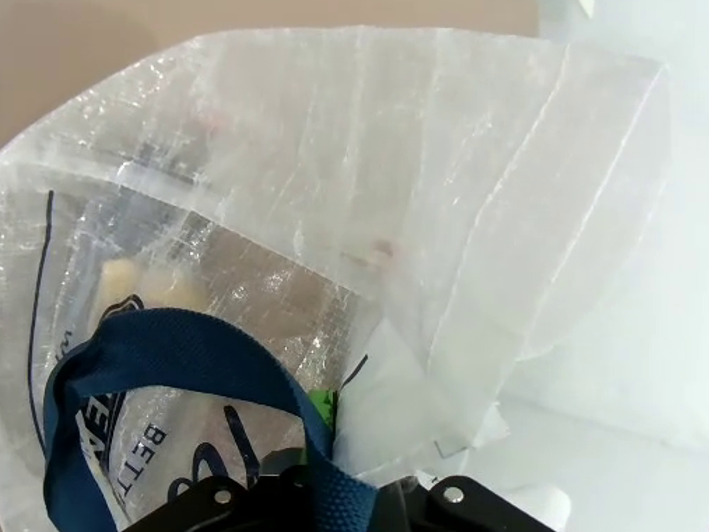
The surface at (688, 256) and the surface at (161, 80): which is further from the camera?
surface at (688, 256)

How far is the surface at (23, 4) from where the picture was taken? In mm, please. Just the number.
178

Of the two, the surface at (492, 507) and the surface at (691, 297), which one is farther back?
surface at (691, 297)

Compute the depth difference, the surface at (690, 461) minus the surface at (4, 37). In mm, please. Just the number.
655

